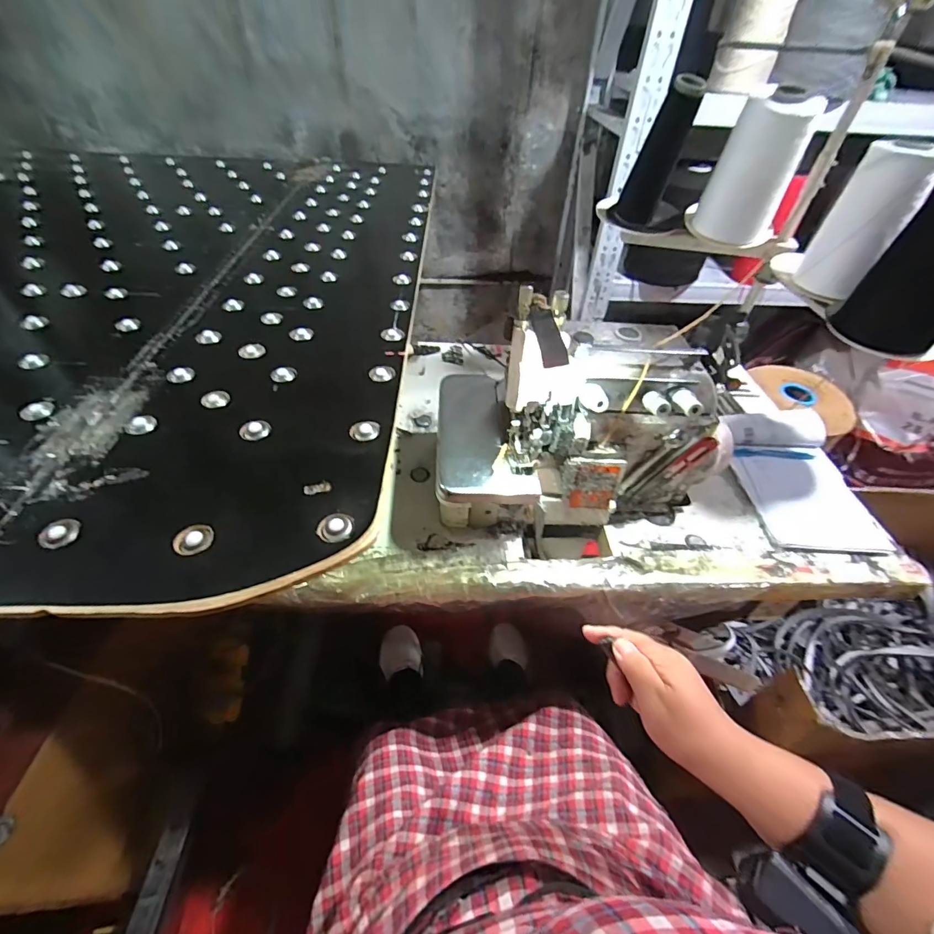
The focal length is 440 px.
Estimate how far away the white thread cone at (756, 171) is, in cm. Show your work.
Endpoints: (782, 102), (718, 244)
True size: about 20.8 cm
Size in pixels = sqrt((782 - 718)^2 + (244 - 102)^2) = 156 px
Distance = focal length * true size / size in pixels = 440 * 20.8 / 156 = 58.7 cm
